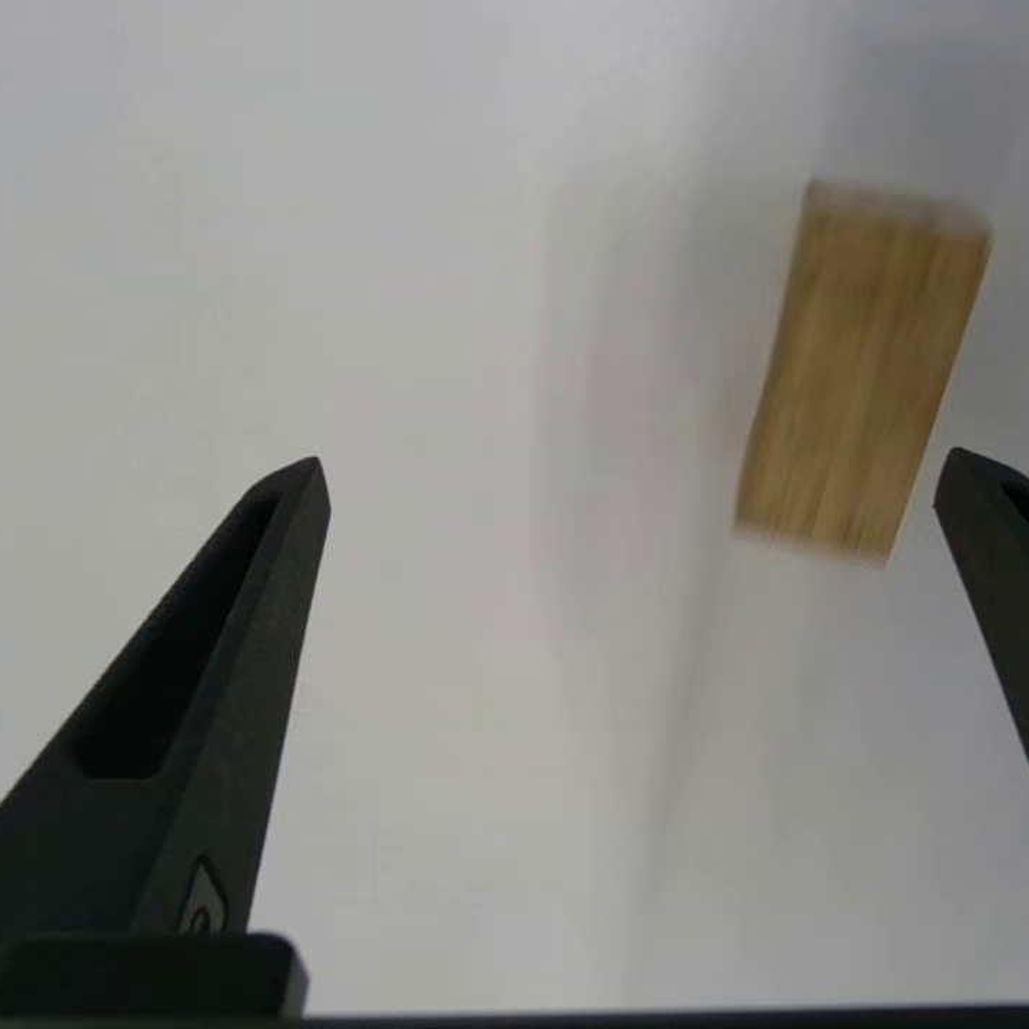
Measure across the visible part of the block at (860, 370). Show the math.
Physical size ≈ 2.8 cm
Edges: (773, 350), (945, 390)
Apparent size = sqrt((945 - 773)^2 + (390 - 350)^2) = 177 px
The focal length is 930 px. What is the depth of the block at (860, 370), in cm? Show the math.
Depth = focal length * physical size / apparent size = 930 * 2.8 / 177 = 14.7 cm
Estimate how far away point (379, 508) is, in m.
0.23
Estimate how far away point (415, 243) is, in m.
0.19
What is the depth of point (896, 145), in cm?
16.2
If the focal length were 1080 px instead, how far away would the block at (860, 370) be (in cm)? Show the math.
Depth = focal length * physical size / apparent size = 1080 * 2.8 / 177 = 17.1 cm
